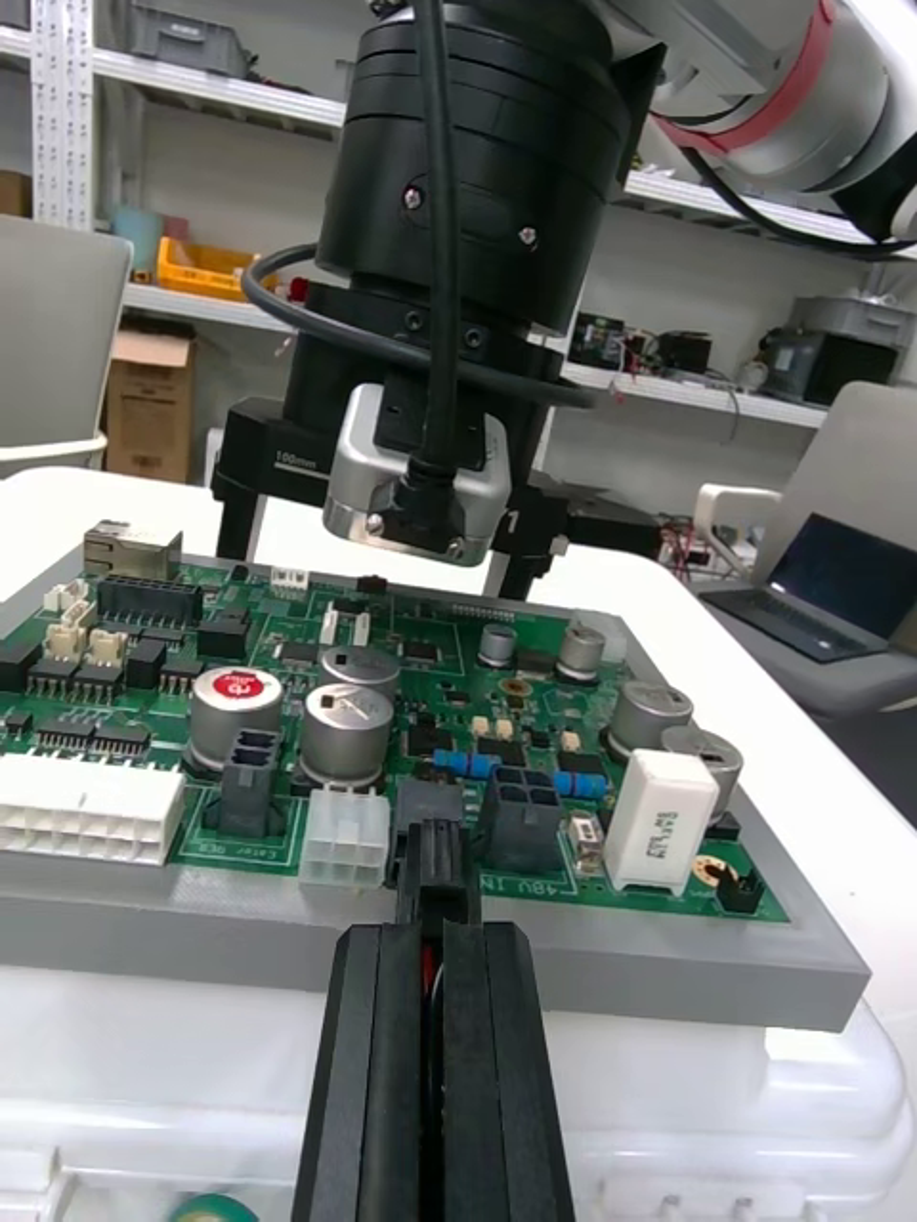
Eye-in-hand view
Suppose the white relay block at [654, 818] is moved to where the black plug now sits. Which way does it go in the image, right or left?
left
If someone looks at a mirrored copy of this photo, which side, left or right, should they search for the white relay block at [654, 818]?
left
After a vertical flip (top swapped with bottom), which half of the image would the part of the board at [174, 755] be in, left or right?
left
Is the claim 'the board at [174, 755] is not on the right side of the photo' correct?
yes
